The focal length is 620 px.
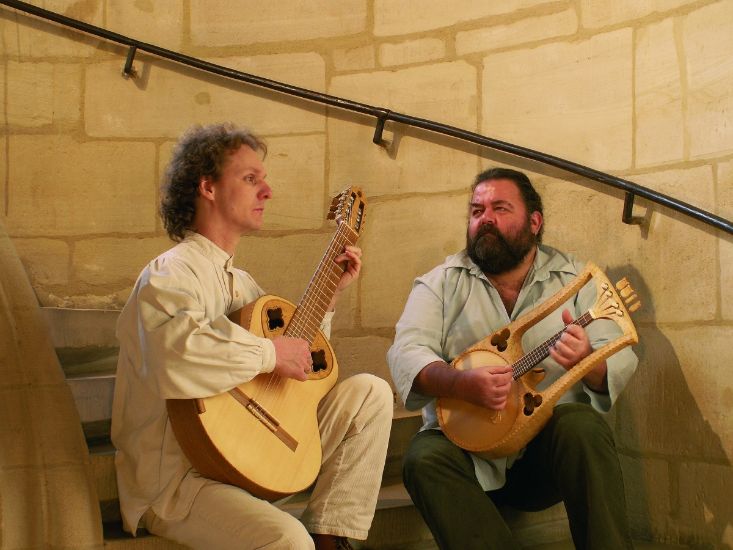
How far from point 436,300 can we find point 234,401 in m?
1.05

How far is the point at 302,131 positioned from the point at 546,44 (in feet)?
4.16

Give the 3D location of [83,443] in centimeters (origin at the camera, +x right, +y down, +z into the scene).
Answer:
(-82, 49, 180)

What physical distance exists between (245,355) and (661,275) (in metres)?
1.81

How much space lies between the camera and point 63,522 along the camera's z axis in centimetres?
170

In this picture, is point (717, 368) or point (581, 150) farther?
point (581, 150)

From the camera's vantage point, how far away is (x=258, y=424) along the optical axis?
163cm

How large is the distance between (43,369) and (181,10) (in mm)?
2260

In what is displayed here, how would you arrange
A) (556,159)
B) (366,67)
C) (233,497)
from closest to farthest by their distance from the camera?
(233,497) → (556,159) → (366,67)

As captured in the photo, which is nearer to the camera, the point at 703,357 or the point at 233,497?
the point at 233,497

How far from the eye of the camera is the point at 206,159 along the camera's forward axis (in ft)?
6.69

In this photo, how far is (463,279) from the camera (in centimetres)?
250

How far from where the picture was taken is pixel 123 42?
3.08m

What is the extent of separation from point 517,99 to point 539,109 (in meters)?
0.12

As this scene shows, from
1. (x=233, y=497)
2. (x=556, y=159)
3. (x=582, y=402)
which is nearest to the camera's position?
(x=233, y=497)

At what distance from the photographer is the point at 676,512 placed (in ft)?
7.92

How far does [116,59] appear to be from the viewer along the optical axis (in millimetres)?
3283

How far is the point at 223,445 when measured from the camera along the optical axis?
1.53 meters

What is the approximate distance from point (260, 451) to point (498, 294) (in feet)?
4.04

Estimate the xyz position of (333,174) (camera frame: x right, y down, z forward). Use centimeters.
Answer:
(-17, -52, 322)

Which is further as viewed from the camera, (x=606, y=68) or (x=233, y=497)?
(x=606, y=68)

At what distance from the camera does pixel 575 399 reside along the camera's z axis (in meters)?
2.22

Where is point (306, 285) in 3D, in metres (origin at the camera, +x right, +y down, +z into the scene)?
(-0.31, 0.06, 3.27)
